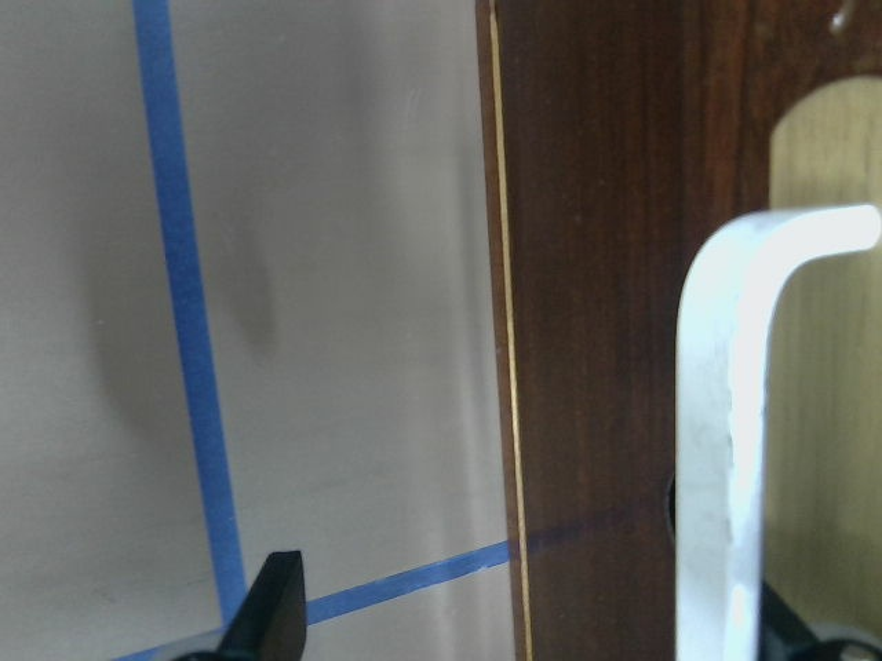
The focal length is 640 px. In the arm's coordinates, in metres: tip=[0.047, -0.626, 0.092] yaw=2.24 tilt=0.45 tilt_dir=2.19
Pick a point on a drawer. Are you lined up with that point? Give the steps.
Drawer: pixel (605, 316)
Where the gripper would land: (371, 454)
Error right in the image ≈ 0.053 m
Error up in the image ≈ 0.056 m
Image right, in the arm's axes = (cos(yaw), sin(yaw)) = (cos(2.24), sin(2.24)) = (-0.620, 0.784)
Image up, in the arm's axes = (-sin(yaw), cos(yaw)) = (-0.784, -0.620)
Move = error right × image right + error up × image up = 0.053 × (-0.620, 0.784) + 0.056 × (-0.784, -0.620) = (-0.077, 0.007) m
Goal = tip + move = (0.047, -0.626) + (-0.077, 0.007) = (-0.030, -0.619) m
Distance to move = √((-0.077)² + 0.007²) = 0.077 m
Lined up (within 0.02 m)? 0.077 ≥ 0.02, so no
